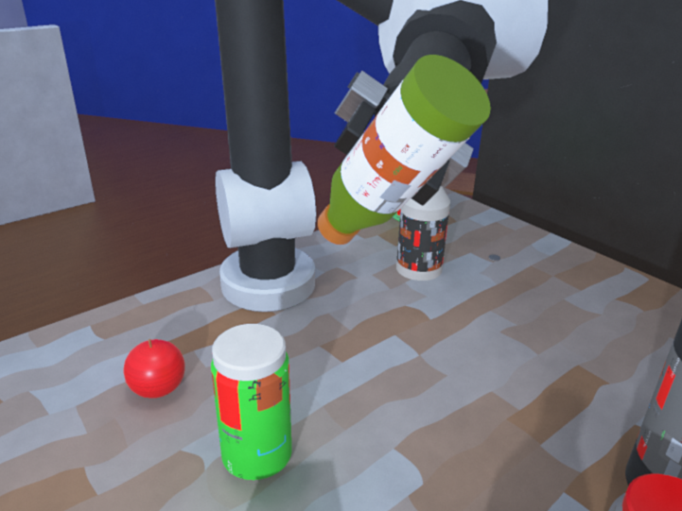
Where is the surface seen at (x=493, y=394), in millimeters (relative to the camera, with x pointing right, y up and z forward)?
(170, -155, 657)

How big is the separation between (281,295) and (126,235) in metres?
2.137

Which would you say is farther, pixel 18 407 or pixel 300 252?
pixel 300 252

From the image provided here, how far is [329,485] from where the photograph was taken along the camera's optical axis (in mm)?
548

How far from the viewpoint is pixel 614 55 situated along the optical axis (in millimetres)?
940

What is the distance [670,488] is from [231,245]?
0.526 meters

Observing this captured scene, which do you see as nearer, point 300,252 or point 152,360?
point 152,360

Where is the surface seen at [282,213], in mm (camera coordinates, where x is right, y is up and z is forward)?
(-74, 52, 734)

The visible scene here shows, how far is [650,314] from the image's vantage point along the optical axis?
2.615ft

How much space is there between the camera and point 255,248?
765 millimetres

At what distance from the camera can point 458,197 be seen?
111.7cm

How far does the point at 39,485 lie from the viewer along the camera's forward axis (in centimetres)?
54.0

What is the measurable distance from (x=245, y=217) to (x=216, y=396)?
0.877ft

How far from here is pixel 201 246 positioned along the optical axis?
103.15 inches

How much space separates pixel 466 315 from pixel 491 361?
0.095 m

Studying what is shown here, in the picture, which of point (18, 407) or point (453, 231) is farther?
point (453, 231)

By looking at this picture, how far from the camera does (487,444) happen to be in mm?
594
